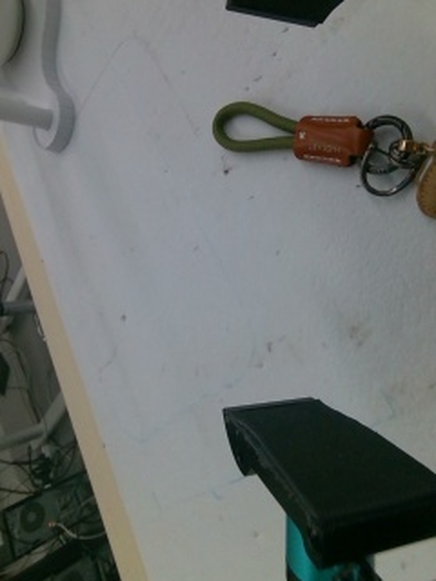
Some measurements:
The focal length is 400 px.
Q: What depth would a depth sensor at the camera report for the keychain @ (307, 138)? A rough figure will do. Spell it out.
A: eight inches
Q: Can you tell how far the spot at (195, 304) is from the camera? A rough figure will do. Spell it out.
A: eleven inches
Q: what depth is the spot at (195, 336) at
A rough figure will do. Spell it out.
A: eleven inches
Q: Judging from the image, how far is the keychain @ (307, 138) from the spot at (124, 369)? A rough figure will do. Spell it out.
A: nine inches
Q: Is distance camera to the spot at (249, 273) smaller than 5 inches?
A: no
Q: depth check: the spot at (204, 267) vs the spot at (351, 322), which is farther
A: the spot at (204, 267)
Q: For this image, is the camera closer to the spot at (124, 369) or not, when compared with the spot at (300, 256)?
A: no
